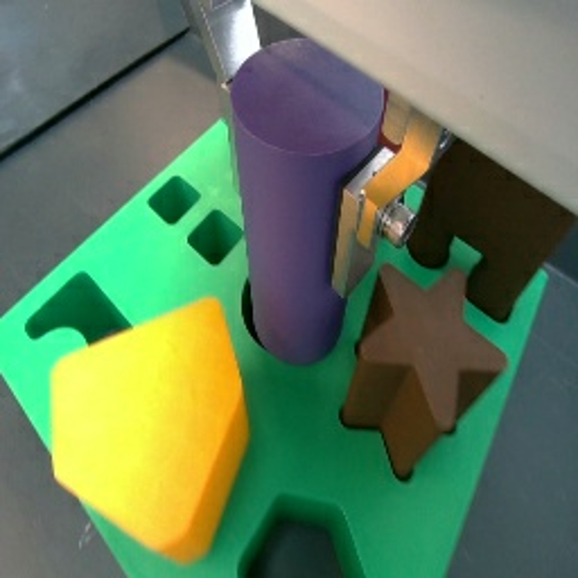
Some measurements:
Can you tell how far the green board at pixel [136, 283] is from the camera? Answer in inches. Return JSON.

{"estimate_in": 7.9}

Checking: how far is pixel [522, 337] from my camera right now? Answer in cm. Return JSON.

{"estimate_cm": 18.8}

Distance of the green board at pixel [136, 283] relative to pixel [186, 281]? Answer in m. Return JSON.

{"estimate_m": 0.028}

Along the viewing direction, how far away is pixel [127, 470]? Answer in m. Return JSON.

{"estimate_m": 0.110}

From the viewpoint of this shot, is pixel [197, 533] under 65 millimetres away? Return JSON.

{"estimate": false}

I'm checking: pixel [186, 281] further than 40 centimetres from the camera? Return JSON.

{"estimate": false}

